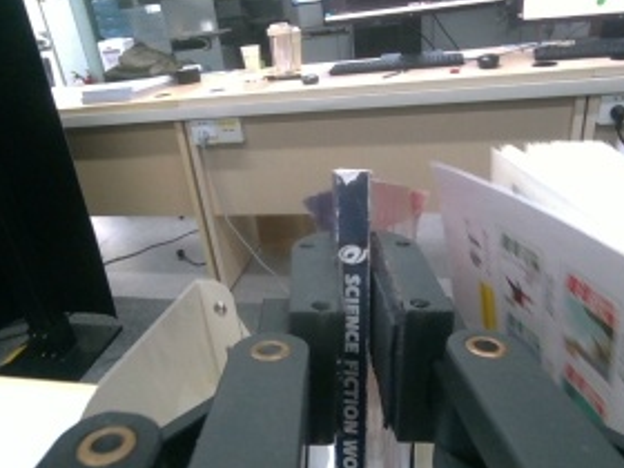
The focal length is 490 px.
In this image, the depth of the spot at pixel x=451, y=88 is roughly 1.34 metres.
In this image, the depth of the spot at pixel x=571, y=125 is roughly 1.34 metres.
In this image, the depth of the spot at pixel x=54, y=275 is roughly 1.49 metres.
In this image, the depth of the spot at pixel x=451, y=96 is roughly 1.35 metres.
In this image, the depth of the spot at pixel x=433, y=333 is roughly 0.08 metres.
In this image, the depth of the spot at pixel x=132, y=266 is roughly 2.15 metres.
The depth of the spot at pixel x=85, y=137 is 1.66 metres.
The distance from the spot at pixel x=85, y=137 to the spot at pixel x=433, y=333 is 1.81 metres.
